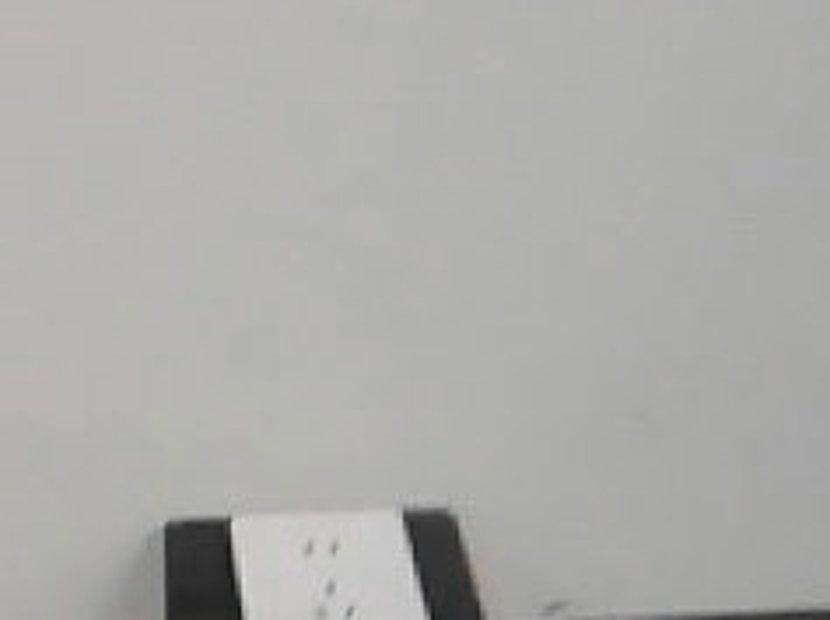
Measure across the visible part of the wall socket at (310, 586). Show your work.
Actual size ≈ 8.7 cm
Opposite edges: (240, 591), (418, 580)
Size in pixels = √((418 - 240)² + (591 - 580)²) = 178 px
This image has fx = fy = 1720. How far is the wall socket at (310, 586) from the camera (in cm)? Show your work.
Depth = focal length × actual size / size in pixels = 1720 × 8.7 / 178 = 84.1 cm
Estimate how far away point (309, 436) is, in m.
0.859
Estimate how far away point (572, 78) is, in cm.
81.2
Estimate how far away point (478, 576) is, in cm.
89.7
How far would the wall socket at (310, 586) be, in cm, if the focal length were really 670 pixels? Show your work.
Depth = focal length × actual size / size in pixels = 670 × 8.7 / 178 = 32.7 cm
